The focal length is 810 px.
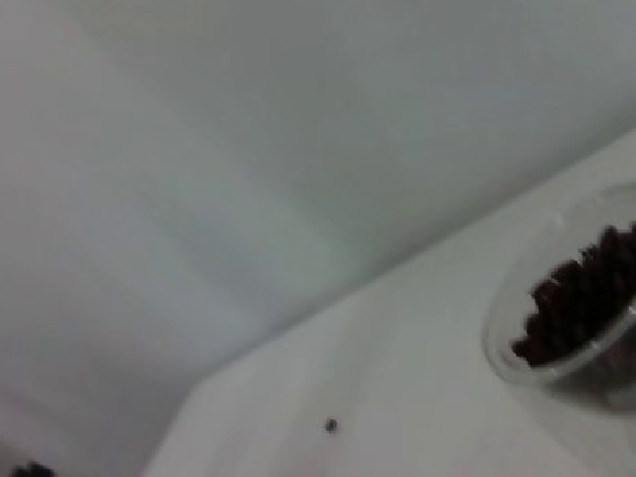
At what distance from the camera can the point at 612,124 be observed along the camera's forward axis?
0.516 meters

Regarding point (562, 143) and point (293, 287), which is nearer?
point (562, 143)

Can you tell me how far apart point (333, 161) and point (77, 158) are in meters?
0.243

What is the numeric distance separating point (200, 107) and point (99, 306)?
1.154 ft

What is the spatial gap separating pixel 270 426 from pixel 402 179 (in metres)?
0.233

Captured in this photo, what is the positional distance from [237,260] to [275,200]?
10.1cm

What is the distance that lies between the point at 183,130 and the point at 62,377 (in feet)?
1.749

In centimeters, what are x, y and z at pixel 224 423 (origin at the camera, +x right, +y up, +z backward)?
(-8.9, -17.6, -77.9)

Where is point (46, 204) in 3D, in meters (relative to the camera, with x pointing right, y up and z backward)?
(-0.258, 0.033, -0.782)

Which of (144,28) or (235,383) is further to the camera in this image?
(235,383)

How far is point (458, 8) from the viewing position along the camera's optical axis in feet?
1.610

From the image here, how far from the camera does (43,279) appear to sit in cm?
88.8

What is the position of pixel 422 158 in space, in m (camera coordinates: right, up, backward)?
(0.076, 0.058, -0.589)

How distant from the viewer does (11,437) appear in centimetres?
126.6

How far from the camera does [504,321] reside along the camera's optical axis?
354 mm

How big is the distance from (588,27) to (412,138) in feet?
0.479

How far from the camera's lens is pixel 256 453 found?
66.4 cm

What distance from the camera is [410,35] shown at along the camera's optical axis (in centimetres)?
51.6

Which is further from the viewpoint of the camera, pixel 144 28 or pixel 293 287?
pixel 293 287

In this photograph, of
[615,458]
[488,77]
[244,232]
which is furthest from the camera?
[244,232]

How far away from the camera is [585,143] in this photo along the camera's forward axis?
0.532m

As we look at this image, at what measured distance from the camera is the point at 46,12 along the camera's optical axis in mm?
605

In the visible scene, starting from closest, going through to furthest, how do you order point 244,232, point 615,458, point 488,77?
1. point 615,458
2. point 488,77
3. point 244,232
